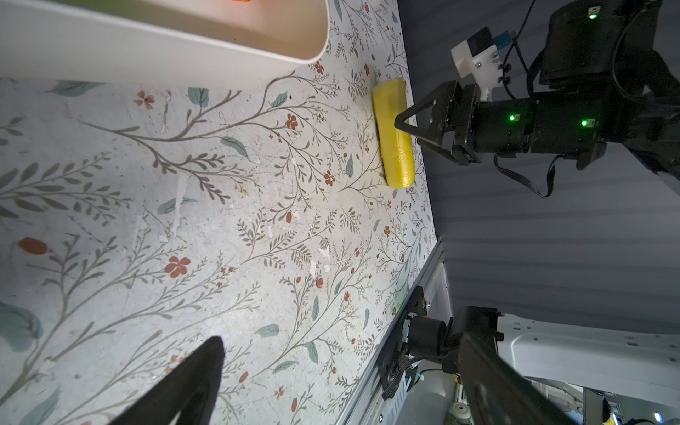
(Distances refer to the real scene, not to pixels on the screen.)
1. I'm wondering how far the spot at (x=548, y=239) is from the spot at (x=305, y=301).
Somewhere around 0.568 metres.
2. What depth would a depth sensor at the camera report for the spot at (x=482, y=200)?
The camera is 0.575 metres from the spot at (x=482, y=200).
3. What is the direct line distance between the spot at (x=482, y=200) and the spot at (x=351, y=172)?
Close to 0.410 metres.
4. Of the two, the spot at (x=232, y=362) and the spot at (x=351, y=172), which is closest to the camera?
Closer: the spot at (x=232, y=362)
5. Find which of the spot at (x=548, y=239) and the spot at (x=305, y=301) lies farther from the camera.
It would be the spot at (x=548, y=239).
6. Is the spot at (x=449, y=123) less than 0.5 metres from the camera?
Yes
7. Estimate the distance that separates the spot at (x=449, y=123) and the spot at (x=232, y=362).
About 0.306 metres, straight-line.
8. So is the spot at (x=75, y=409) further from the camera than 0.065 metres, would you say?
Yes
